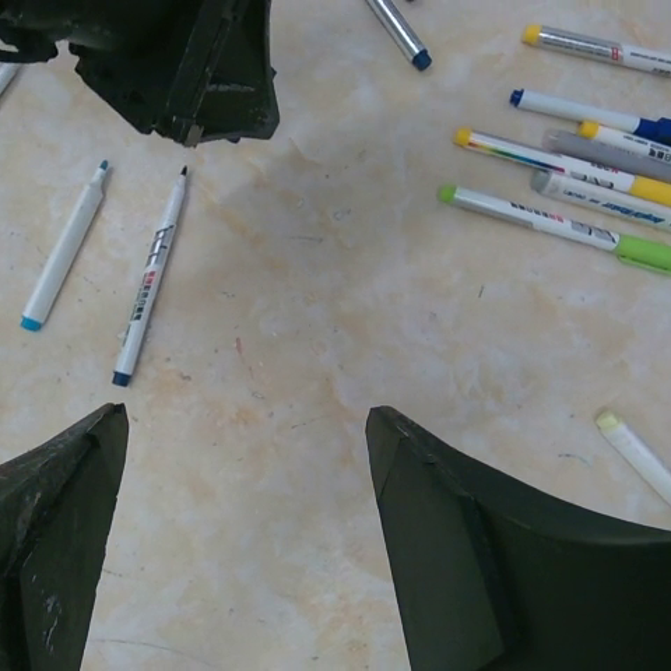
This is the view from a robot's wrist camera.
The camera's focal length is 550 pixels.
[INFO] required lateral move for the green cap at pixel x=640, y=252: right
[INFO] side shift to align with the yellow cap at pixel x=531, y=34 (centimeters): 16.4 right
[INFO] the white pen at pixel x=158, y=255 horizontal side vs hand: left
